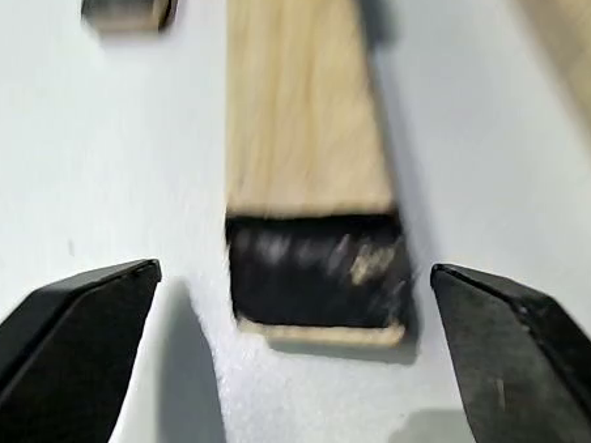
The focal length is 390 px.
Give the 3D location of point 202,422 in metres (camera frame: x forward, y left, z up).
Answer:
(0.095, 0.023, -0.050)

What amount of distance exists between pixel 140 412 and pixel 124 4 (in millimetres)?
141

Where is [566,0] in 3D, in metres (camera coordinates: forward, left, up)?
(0.123, -0.082, 0.067)

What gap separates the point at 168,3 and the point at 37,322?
142 mm

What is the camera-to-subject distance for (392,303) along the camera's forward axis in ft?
0.29

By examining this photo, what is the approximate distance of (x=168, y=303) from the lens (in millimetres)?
110

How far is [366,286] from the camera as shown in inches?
3.61

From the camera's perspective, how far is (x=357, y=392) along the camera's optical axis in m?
0.10

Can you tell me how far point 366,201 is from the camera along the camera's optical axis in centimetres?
9.7

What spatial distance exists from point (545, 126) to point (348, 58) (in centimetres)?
6.4

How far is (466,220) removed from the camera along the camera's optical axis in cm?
11.1

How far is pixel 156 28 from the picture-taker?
15.7cm

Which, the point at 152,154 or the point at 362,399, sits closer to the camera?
the point at 362,399

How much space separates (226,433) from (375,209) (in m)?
0.07

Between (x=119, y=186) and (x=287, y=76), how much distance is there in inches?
2.48

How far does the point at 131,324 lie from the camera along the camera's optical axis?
8.7 cm

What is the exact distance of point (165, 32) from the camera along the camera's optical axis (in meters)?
0.16

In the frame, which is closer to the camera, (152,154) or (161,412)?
(161,412)

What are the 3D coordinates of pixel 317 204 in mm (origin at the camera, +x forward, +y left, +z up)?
(99, -5, 4)

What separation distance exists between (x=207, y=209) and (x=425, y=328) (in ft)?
0.23

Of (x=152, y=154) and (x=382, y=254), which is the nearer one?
(x=382, y=254)
